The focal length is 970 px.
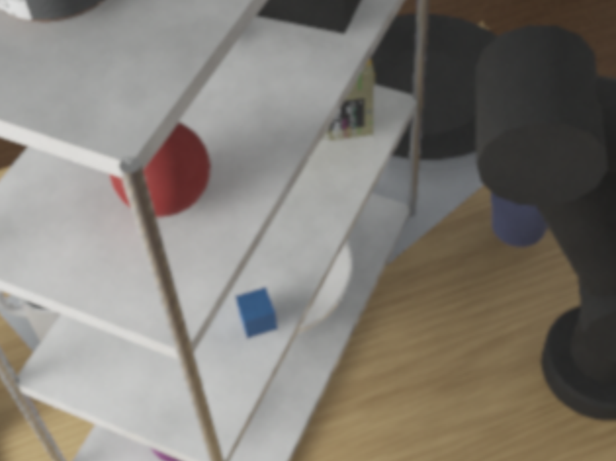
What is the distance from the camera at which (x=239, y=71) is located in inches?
29.98

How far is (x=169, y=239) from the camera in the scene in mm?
665

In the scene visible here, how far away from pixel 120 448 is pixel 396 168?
0.464 metres

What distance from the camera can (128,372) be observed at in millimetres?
812

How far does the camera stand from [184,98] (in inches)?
19.63

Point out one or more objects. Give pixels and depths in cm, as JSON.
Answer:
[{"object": "block", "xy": [257, 313], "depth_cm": 80.7}]

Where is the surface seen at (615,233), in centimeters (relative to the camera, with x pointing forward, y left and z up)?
(77.5, -24.8, -0.2)

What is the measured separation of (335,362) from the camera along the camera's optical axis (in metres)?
1.012

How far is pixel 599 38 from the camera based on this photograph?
2.460m

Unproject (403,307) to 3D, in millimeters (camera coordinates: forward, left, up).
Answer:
(1063, -105, -84)

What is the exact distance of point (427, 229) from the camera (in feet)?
3.690

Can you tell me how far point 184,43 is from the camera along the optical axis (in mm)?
517
